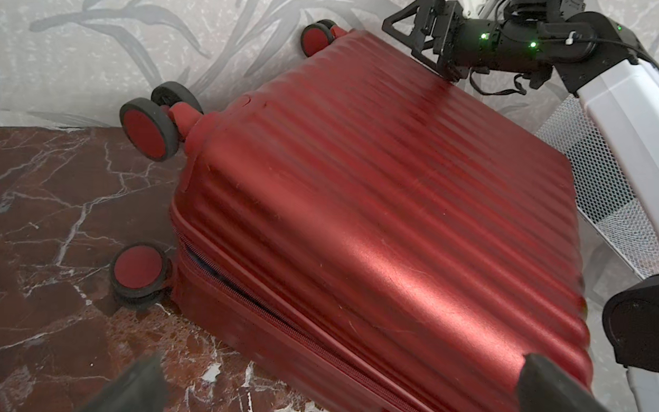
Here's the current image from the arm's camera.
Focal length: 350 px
The camera's distance to the spot at pixel (x=29, y=29) comes out to 42.6 centimetres.
The direct distance between the spot at pixel (x=73, y=28) and the spot at pixel (x=184, y=401) works out to 43.7 centimetres.
Along the camera's viewing axis, the spot at pixel (x=74, y=337) is 37.3 centimetres out.
Taking depth into account, the spot at pixel (x=9, y=210) and the spot at pixel (x=200, y=90) are 29.2 centimetres apart.
Looking through the camera, the spot at pixel (x=73, y=28) is about 44.3 centimetres away.
